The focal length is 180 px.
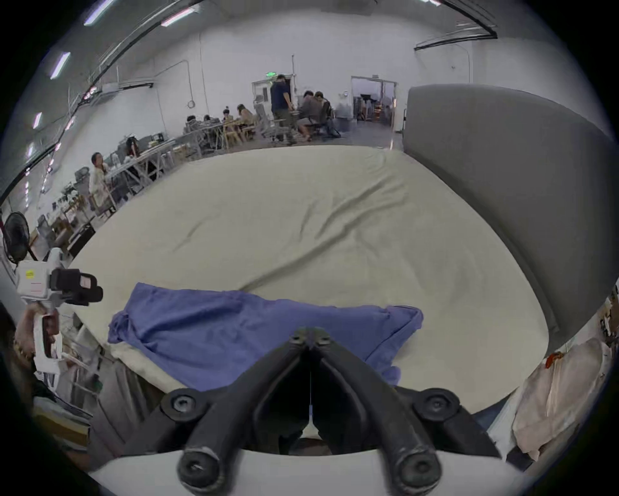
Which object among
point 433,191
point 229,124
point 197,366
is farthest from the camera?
point 229,124

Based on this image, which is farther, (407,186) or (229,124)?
(229,124)

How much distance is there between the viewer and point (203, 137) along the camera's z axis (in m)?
3.741

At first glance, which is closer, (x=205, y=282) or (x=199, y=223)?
(x=205, y=282)

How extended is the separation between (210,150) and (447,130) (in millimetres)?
5452

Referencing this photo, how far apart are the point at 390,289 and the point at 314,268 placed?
0.153 m

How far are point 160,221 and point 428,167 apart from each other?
134.6 cm

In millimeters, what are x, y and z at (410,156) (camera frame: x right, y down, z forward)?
(695, -632, 1038)

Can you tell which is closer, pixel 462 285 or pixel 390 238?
pixel 462 285

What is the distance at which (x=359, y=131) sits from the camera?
16.751ft

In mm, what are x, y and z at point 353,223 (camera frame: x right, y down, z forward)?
(115, -65, 468)

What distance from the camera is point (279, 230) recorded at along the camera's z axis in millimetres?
461

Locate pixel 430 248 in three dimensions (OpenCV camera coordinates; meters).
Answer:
(0.296, 0.001, 0.385)

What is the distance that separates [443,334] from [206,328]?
38.9cm

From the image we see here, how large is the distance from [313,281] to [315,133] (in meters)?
4.516

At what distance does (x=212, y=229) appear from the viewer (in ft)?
1.592

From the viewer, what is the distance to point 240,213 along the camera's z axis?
1.758 ft

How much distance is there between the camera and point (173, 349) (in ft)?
0.674

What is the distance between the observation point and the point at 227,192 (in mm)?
674

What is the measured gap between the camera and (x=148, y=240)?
0.473 meters

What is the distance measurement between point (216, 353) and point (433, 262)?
0.452m

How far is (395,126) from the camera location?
5.565 m

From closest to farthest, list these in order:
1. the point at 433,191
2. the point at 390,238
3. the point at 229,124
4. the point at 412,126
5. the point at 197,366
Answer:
the point at 197,366 → the point at 390,238 → the point at 433,191 → the point at 412,126 → the point at 229,124
